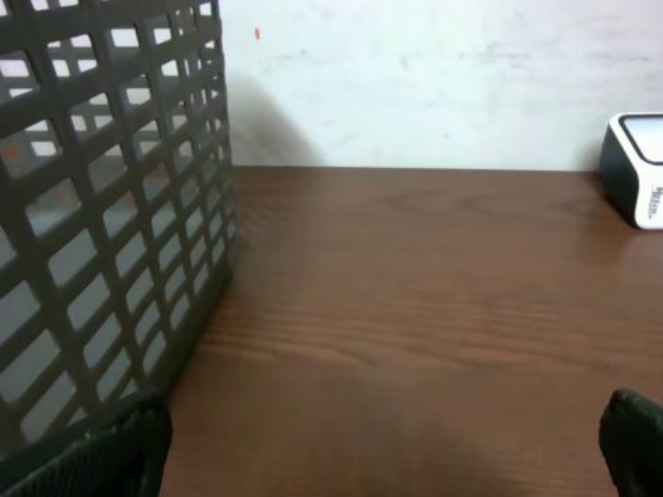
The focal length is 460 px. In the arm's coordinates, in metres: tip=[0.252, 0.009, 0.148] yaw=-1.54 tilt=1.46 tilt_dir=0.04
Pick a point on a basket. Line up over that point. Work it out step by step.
Basket: at (72, 210)
Spot straight below the gripper: below the picture
Gap right in the picture ≈ -0.124 m
Gap up in the picture ≈ 0.098 m
Picture right, in the arm's axes = (cos(yaw), sin(yaw)) = (cos(-1.54), sin(-1.54)) = (0.031, -1.000)
Picture up, in the arm's axes = (-sin(yaw), cos(yaw)) = (1.000, 0.031)
Move = gap right × picture right + gap up × picture up = -0.124 × (0.031, -1.000) + 0.098 × (1.000, 0.031) = (0.094, 0.127) m
Goal = tip + move = (0.252, 0.009) + (0.094, 0.127) = (0.346, 0.136) m
Distance to move = √(0.094² + 0.127²) = 0.158 m
Lined up to begin with (within 0.02 m)? 0.158 ≥ 0.02, so no
